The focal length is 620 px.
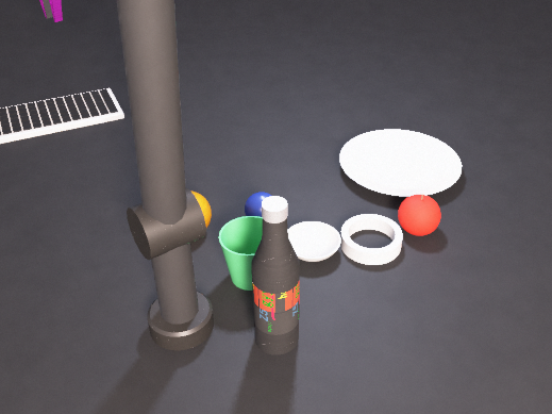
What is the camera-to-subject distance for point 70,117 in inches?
51.98

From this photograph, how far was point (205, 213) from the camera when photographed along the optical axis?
100.0 cm

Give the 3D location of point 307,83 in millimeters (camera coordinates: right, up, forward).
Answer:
(76, 293, 1471)

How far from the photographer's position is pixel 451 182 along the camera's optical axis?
110.5 centimetres

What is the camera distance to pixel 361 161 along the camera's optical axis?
3.909ft

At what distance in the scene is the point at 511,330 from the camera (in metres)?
0.859

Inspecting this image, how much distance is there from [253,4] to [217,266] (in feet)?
3.813

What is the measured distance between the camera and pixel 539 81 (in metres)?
1.476

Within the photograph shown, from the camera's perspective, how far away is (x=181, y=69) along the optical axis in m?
1.533

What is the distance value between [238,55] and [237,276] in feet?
2.758

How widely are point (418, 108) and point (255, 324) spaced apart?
0.750 metres

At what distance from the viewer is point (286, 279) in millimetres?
755

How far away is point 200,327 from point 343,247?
0.277 meters

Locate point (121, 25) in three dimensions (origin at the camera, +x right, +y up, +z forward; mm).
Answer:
(-140, 165, 572)

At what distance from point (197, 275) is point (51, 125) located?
546 millimetres

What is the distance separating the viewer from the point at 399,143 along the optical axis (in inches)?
48.66

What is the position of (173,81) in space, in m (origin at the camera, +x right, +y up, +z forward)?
(-0.099, 0.123, 0.614)

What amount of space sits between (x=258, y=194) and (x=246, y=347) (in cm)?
27.8
